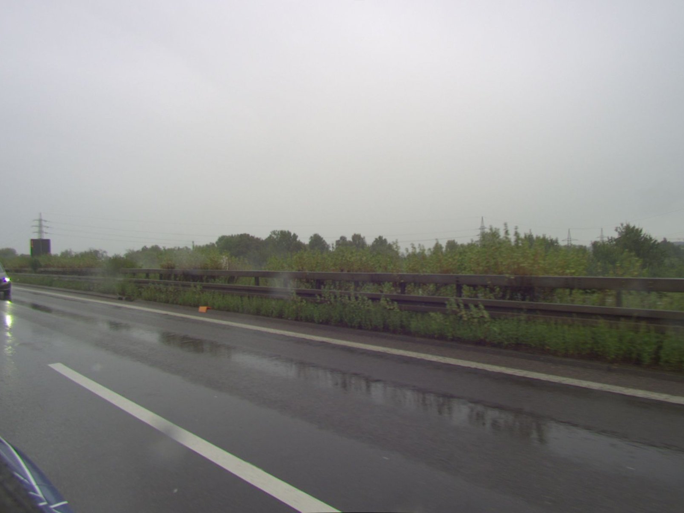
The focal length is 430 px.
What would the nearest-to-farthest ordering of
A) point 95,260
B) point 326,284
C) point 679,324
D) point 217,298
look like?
point 679,324
point 326,284
point 217,298
point 95,260

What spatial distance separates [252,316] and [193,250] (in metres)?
4.96

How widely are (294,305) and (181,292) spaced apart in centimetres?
612

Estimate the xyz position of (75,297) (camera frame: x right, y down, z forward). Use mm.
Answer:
(-12081, 1799, 19991)

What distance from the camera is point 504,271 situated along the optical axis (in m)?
7.92

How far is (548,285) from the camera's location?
664 cm

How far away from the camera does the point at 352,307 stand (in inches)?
352

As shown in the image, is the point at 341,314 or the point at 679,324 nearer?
the point at 679,324

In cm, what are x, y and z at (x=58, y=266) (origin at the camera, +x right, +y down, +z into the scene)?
(-1777, 61, 2771)

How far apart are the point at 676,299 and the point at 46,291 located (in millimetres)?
28224

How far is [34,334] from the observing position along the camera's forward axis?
9184 mm

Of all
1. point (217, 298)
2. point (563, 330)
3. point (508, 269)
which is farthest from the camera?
point (217, 298)

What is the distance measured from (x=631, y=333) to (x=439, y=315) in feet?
10.5

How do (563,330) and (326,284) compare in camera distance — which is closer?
(563,330)

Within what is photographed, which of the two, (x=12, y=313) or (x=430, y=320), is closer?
(x=430, y=320)

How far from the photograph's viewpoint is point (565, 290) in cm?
703

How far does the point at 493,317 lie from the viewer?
6845 mm

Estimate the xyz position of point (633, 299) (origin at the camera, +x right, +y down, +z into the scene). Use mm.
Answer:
(5184, 733, 7346)

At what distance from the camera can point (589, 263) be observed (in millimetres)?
8060

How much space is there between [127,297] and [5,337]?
9.18 meters

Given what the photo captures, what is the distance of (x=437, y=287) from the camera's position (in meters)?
8.52

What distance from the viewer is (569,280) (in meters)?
6.49

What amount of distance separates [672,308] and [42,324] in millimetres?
13407
